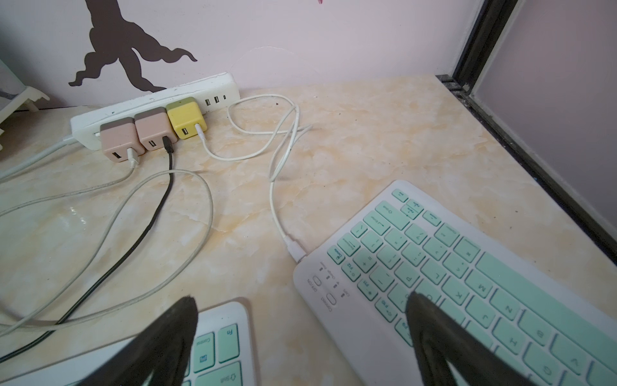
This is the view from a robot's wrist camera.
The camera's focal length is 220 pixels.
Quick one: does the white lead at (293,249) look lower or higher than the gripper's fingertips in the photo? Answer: The white lead at (293,249) is higher in the photo.
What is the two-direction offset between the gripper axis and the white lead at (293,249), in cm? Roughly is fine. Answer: It's 1cm to the left and 5cm down.
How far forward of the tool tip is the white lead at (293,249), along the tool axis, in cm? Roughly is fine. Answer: Around 9cm to go.
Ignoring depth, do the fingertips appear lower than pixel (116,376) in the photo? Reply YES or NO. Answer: NO.
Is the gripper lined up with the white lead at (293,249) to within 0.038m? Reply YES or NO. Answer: NO.
